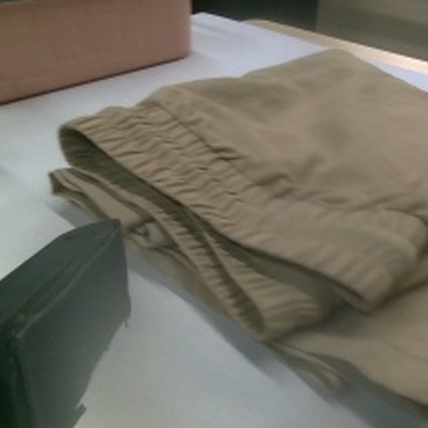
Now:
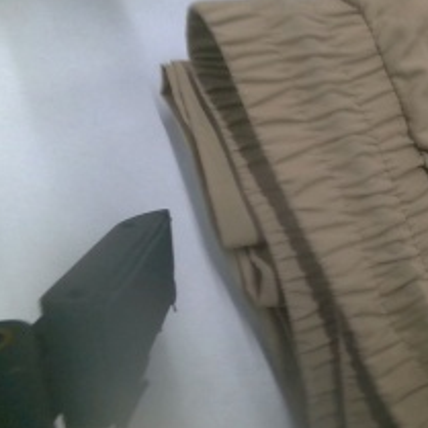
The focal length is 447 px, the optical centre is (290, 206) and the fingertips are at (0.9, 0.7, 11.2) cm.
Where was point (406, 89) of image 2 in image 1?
[196, 128]
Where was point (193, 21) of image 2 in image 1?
[64, 136]
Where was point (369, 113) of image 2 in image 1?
[180, 142]
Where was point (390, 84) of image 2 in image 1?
[186, 129]
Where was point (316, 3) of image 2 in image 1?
[131, 107]
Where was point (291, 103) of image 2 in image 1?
[133, 145]
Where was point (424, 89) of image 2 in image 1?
[206, 125]
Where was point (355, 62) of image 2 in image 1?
[163, 124]
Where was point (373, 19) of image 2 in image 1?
[166, 106]
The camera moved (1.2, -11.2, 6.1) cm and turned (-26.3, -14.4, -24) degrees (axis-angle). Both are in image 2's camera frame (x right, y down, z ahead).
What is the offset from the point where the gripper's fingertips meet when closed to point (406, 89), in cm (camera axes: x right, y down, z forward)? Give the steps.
Match in image 1: (196, 128)
Lens distortion: small
With the camera's turn undone = (196, 128) rotated by (26.3, 14.4, 24) degrees = (398, -129)
Parallax in y = -129 − 89 = -218 px
Pixels from centre = -129 − 206 = -335 px
Depth = (focal length × move down − pixels from centre × move ahead) ÷ parallax = (447 × (-11.2) − (-335) × 6.1) ÷ (-218) = (-5006.4 − (-2043.5)) ÷ (-218) = -2962.9 ÷ (-218) = 13.6 cm
Right of the camera = (x − centre x) × depth ÷ focal length = (406 − 290) × 13.6 ÷ 447 = 3.5 cm
Down from the camera = (y − centre y) × depth ÷ focal length = (89 − 206) × 13.6 ÷ 447 = -3.6 cm
Offset = (right, down, depth) − fingertips = (3.5, -3.6, 13.6) − (0.9, 0.7, 11.2) = (2.6, -4.3, 2.4) cm
Would closing now pinch that exact spot? no
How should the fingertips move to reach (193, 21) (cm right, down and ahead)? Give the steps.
Match in image 1: (64, 136)
Lens distortion: small
With the camera's turn undone = (64, 136) rotated by (26.3, 14.4, 24) degrees = (254, -170)
Parallax in y = -170 − 21 = -191 px
Pixels from centre = -170 − 206 = -376 px
Depth = (focal length × move down − pixels from centre × move ahead) ÷ parallax = (447 × (-11.2) − (-376) × 6.1) ÷ (-191) = (-5006.4 − (-2293.6)) ÷ (-191) = -2712.8 ÷ (-191) = 14.2 cm
Right of the camera = (x − centre x) × depth ÷ focal length = (193 − 290) × 14.2 ÷ 447 = -3.1 cm
Down from the camera = (y − centre y) × depth ÷ focal length = (21 − 206) × 14.2 ÷ 447 = -5.9 cm
Offset = (right, down, depth) − fingertips = (-3.1, -5.9, 14.2) − (0.9, 0.7, 11.2) = (-4.0, -6.6, 3.0) cm
Would closing now pinch that exact spot? no
